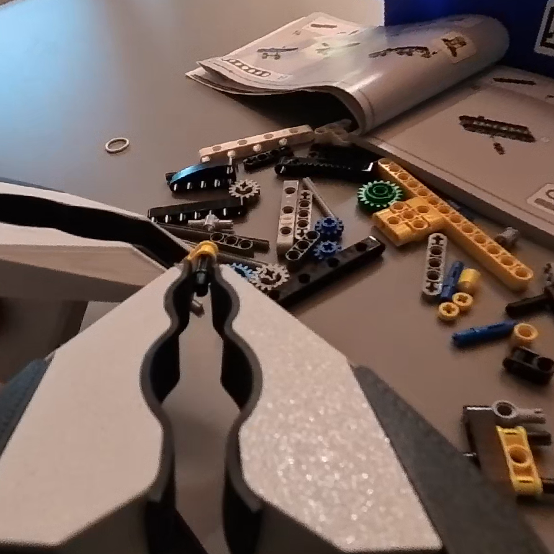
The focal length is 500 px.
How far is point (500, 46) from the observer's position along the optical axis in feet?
1.121

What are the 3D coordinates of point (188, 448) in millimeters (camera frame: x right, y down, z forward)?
(-34, 65, 181)

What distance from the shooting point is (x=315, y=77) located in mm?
326

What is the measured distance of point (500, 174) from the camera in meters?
0.272

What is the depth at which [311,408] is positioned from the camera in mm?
85

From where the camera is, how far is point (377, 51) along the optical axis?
340 mm

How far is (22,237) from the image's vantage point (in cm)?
14.3

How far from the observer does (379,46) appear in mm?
349

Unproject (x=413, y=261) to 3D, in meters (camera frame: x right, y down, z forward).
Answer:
(0.061, -0.006, 0.244)

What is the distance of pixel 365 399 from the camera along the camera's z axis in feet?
0.290

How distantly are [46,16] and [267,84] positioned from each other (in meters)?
0.346

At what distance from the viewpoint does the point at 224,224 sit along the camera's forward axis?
0.862ft

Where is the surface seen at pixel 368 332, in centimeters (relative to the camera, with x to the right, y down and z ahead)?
(3.7, 2.4, 21.6)
